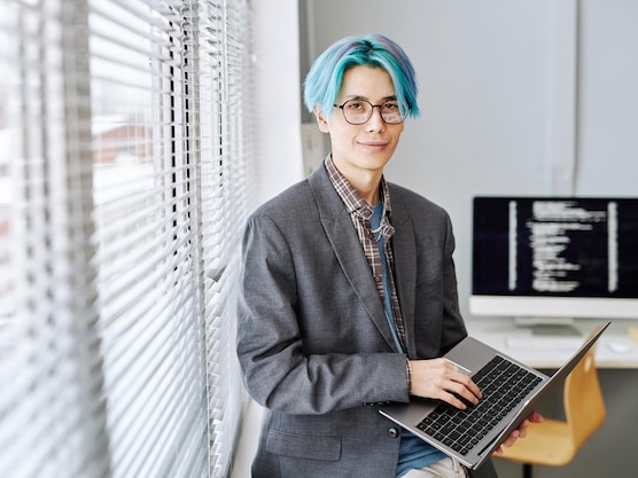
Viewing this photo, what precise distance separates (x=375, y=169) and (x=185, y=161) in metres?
0.35

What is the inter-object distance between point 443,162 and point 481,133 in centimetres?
18

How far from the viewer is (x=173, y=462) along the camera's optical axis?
1170 millimetres

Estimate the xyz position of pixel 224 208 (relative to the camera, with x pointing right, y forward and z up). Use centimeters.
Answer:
(-20, 172, 7)

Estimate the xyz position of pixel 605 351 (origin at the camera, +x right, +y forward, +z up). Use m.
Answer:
(0.94, 2.62, -0.37)

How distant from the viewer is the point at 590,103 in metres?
2.98

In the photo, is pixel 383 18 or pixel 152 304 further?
pixel 383 18

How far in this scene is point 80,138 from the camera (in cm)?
70

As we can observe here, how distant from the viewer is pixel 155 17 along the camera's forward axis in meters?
1.09

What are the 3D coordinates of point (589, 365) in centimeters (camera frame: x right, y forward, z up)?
(84, 247, -39)

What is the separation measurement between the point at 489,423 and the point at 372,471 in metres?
0.22

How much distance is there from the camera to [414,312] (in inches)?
60.3

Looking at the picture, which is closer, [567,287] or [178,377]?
[178,377]

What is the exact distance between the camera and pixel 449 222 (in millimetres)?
1625

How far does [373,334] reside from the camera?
143cm

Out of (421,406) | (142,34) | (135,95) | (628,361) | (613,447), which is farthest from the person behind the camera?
(613,447)

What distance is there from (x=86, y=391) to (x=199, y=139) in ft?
2.44

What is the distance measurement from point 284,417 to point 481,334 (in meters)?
1.53

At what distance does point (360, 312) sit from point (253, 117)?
1.14 meters

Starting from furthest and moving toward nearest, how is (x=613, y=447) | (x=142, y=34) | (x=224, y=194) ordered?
(x=613, y=447) > (x=224, y=194) > (x=142, y=34)

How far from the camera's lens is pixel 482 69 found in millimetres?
2967

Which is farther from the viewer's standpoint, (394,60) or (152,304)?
(394,60)

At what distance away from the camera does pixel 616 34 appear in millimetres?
2929
